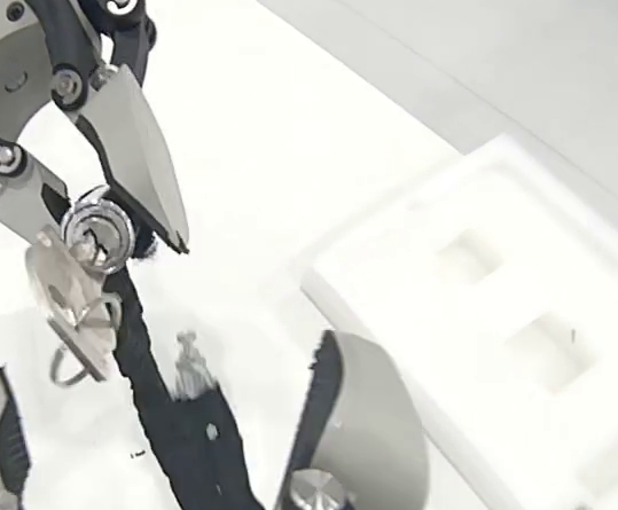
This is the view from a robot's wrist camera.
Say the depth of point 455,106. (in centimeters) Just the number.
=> 143.4
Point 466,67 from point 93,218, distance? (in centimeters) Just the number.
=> 146.3
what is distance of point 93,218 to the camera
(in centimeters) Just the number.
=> 15.7
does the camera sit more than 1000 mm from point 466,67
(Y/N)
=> Y
